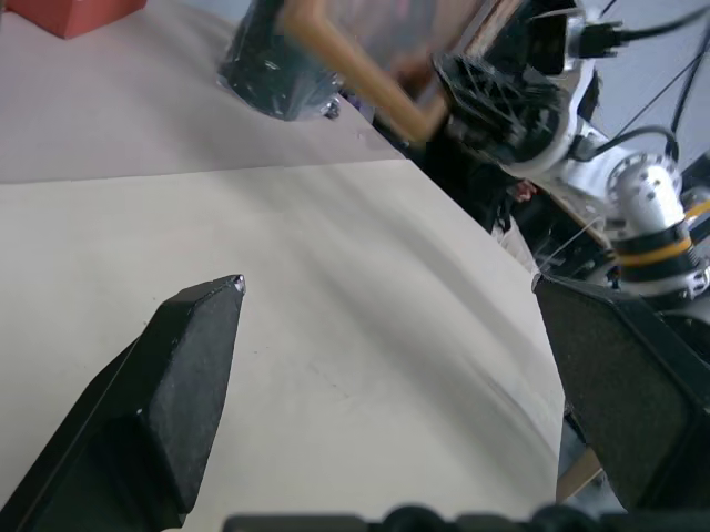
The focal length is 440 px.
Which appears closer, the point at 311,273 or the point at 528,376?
the point at 311,273

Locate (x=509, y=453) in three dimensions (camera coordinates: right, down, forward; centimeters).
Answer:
(11.9, 14.4, 33.4)

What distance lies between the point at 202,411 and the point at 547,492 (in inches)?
13.18

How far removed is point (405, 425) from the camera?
0.956 feet

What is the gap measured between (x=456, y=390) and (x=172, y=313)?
0.313m

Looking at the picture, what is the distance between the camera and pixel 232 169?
0.401 metres

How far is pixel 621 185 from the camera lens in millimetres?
353

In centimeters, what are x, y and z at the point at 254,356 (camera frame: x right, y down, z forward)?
(-6.0, 5.3, 25.9)

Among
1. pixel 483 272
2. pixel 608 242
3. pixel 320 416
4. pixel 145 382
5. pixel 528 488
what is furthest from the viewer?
pixel 483 272

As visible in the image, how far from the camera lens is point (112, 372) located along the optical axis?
6.6 centimetres

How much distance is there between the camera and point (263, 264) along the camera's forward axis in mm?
325

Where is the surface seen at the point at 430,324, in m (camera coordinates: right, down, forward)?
(0.070, 0.052, 0.405)

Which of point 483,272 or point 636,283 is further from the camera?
point 483,272

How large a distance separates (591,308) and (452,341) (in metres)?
0.332

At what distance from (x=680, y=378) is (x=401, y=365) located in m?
0.280

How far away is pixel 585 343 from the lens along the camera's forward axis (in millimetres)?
84

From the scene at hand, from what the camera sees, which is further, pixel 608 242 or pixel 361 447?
pixel 608 242

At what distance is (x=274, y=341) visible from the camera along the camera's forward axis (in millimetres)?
278

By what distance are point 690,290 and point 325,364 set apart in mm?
303

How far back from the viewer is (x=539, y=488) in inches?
12.76

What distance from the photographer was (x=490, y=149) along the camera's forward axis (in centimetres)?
33.9

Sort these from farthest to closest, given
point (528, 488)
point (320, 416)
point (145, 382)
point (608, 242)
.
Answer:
point (608, 242)
point (528, 488)
point (320, 416)
point (145, 382)
